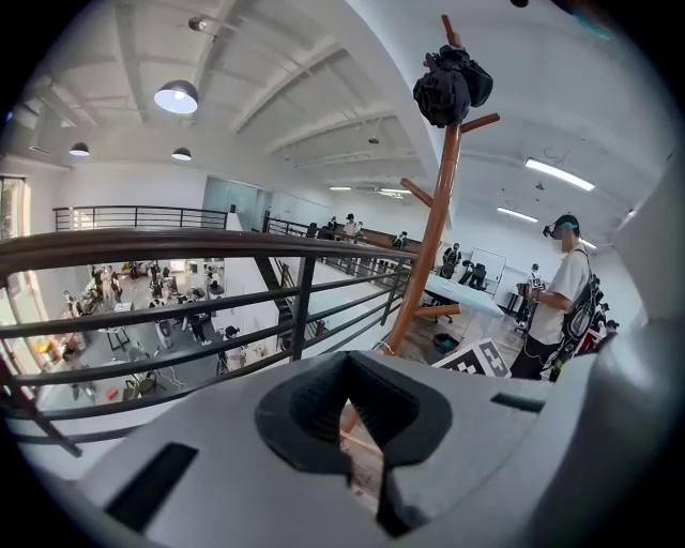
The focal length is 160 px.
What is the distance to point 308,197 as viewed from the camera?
6.393 metres

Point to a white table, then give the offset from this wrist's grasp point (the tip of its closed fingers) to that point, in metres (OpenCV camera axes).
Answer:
[466,294], offset (1.341, 0.193, 1.429)

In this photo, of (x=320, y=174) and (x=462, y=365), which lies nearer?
(x=462, y=365)

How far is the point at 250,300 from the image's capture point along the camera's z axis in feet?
1.781

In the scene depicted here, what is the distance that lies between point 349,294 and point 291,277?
2088 millimetres

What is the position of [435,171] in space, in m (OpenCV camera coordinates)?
(1.237, -1.378, 1.827)

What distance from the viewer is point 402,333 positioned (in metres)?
0.320

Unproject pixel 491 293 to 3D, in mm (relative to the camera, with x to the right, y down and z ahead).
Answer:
(4569, 657, 3972)

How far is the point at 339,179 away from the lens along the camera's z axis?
5913mm

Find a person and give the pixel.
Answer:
[559,294]

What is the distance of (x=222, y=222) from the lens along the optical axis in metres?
4.517

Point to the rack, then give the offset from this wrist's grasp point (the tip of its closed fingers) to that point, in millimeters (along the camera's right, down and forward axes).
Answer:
(430, 231), offset (152, -130, 165)

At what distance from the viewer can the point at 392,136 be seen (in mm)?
3059

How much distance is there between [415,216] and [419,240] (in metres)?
0.880

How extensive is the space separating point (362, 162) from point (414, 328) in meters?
5.140

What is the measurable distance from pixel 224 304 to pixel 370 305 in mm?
2432

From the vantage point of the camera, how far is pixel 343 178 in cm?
585.4

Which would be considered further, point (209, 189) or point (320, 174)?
point (320, 174)

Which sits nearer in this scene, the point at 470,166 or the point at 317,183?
the point at 470,166

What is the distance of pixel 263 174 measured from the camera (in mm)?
4896
